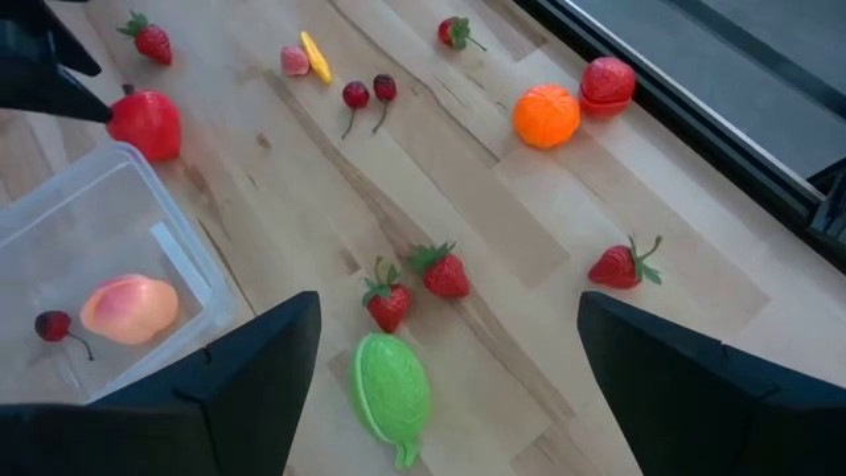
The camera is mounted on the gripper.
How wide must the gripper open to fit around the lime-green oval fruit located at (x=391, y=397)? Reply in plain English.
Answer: Approximately 48 millimetres.
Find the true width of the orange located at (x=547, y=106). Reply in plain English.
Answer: 49 millimetres or so.
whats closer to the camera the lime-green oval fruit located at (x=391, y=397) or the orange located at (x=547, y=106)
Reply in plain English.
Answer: That's the lime-green oval fruit.
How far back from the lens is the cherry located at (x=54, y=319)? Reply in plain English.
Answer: Around 329 millimetres.
